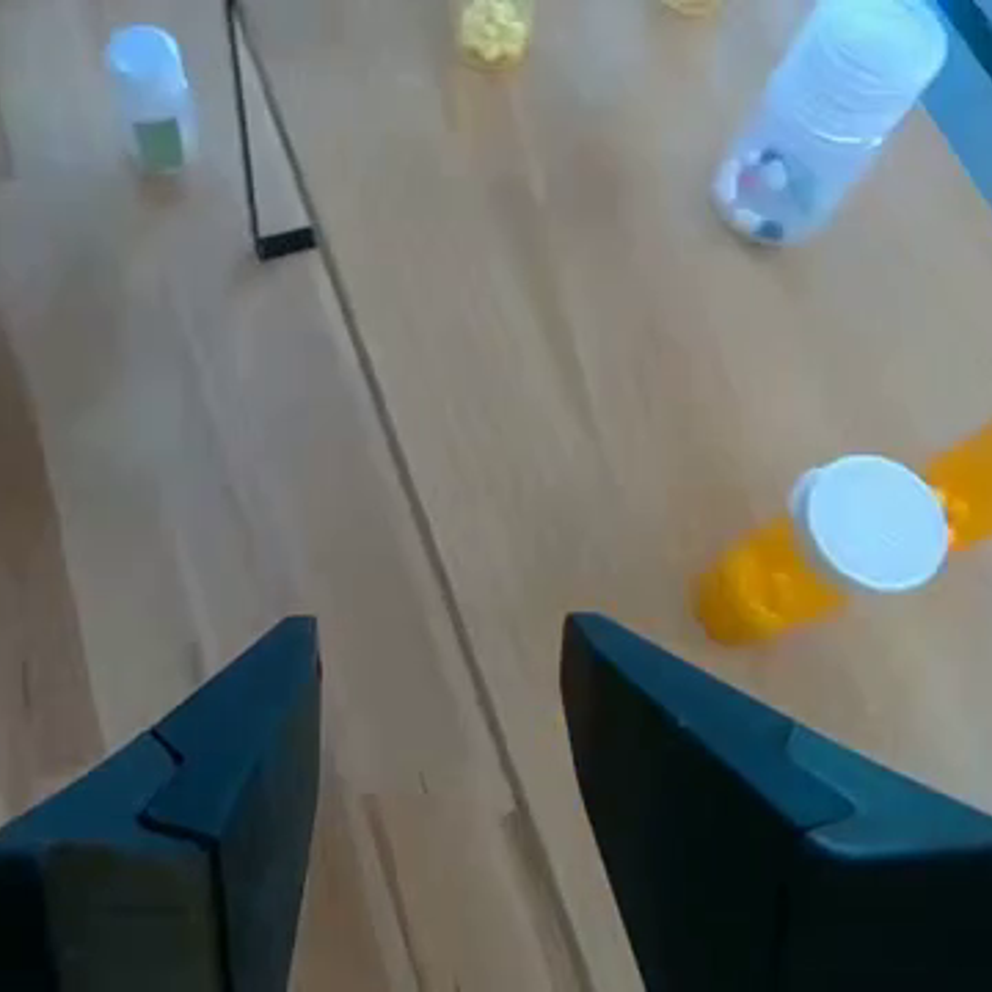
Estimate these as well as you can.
Treating the image as a 2D array with row 0 at the bottom, is the white ribbed bottle cap seen at x=863, y=56 in a higher-numbered row than the yellow bottle seen at x=858, y=538?

yes

A caption banner slides in from one edge of the photo. From which edge, top or bottom, must it come to cover the white ribbed bottle cap seen at x=863, y=56 before the yellow bottle seen at x=858, y=538?

top

To approach the white ribbed bottle cap seen at x=863, y=56 from its side facing toward the gripper, should you come in from the right or left, in the camera's view?

left

